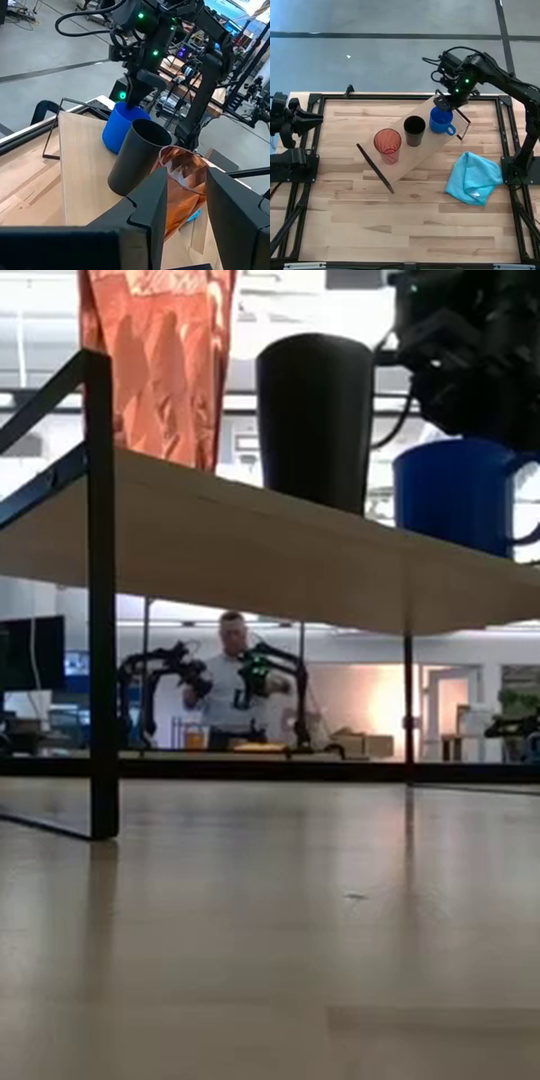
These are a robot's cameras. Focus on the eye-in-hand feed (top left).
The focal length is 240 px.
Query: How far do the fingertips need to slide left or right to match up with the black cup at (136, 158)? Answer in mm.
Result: Compared with the fingertips, the black cup at (136, 158) sits off to the side by 62 mm to the left.
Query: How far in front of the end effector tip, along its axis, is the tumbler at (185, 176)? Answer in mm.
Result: The approach depth from the fingertips to the tumbler at (185, 176) is about 211 mm.
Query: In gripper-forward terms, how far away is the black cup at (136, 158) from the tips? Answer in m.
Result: Along the gripper's pointing direction, the black cup at (136, 158) lies ahead of the fingertips by 0.262 m.
